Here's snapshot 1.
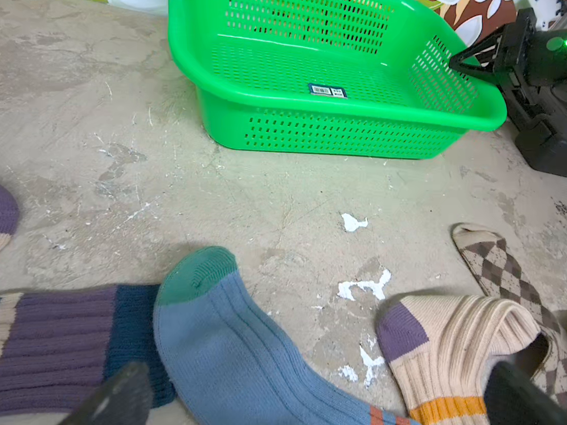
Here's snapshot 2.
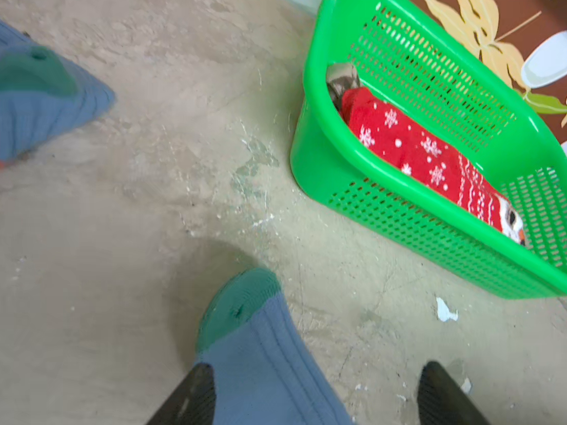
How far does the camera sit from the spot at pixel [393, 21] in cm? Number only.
36.4
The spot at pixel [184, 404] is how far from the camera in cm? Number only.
8.3
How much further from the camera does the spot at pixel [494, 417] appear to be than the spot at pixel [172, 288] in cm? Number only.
7.7
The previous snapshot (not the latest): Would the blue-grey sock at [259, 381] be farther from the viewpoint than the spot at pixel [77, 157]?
Nope
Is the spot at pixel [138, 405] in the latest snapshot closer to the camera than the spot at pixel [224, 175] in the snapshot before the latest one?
Yep
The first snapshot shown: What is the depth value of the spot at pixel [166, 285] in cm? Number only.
23.4
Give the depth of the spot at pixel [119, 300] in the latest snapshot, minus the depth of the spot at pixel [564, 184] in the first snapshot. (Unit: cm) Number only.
-32.3
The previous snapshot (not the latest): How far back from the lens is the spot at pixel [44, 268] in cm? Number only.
25.5
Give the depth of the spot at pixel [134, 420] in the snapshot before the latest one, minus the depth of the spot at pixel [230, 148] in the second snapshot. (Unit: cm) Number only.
-18.7
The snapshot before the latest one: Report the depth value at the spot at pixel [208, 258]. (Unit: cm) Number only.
26.4
